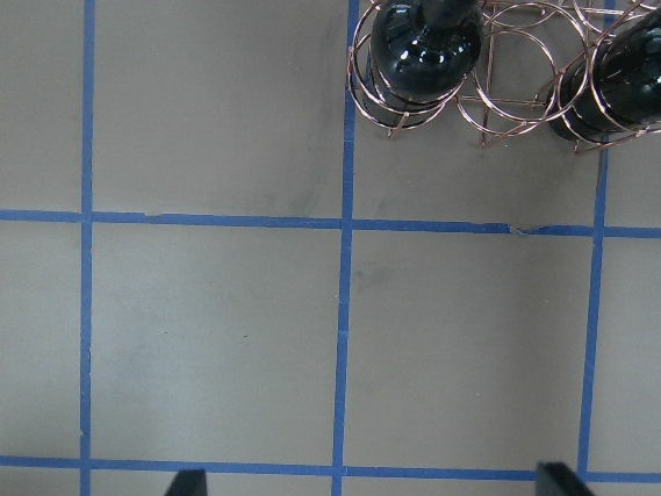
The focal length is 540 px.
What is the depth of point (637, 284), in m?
0.51
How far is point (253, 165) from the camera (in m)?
0.50
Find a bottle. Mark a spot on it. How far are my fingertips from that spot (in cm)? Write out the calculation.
Where the fingertips would meet: pixel (368, 477), depth ≈ 16.0 cm
Bottle: pixel (426, 41), depth ≈ 31.4 cm
Forward = object depth - fingertip depth = 31.4 - 16.0 = 15.4 cm
Right of the fingertips ≈ 4.5 cm
Down from the fingertips ≈ -19.7 cm
Straight-line distance = √(forward² + right² + down²) = √(15.4² + 4.5² + (-19.7)²) = 25.4 cm
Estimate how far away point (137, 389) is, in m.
0.52
